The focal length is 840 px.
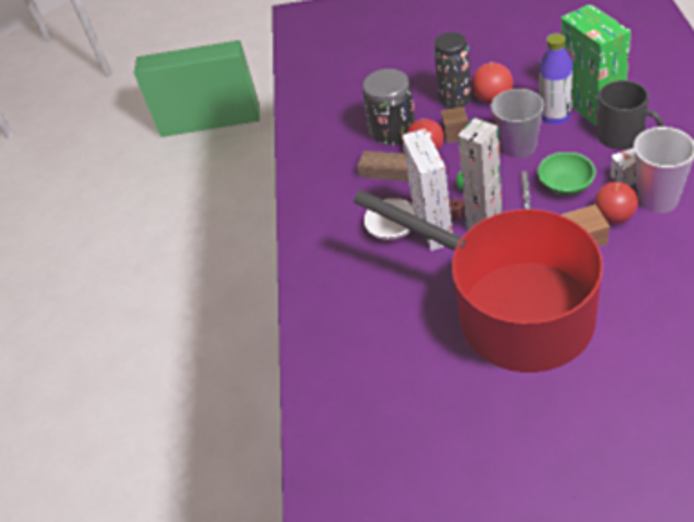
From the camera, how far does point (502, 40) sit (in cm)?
163.2

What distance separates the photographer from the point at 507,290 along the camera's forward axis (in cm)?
121.7

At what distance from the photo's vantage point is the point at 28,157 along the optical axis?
8.796 feet

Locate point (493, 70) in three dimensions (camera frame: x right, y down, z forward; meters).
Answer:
(0.261, -0.341, 1.462)

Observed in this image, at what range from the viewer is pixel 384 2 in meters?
1.792

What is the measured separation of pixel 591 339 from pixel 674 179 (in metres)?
0.281

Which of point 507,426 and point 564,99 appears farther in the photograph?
point 564,99

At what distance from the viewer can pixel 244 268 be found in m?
2.220

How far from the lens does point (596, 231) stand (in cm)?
121.9

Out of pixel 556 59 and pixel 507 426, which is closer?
pixel 507 426

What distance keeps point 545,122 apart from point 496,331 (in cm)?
52.7

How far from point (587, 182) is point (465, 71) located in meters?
0.318

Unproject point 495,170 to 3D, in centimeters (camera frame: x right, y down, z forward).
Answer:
(21.9, -13.4, 121.5)

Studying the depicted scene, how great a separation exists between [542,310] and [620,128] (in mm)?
371

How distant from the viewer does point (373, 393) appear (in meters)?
1.148

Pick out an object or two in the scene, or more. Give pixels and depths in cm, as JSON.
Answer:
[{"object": "bowl", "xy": [565, 173], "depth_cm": 135.3}, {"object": "pot", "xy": [518, 284], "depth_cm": 122.0}, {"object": "box", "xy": [594, 55], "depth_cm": 132.3}, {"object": "mug", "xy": [624, 122], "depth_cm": 132.7}]

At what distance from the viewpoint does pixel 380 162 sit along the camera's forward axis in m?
1.409
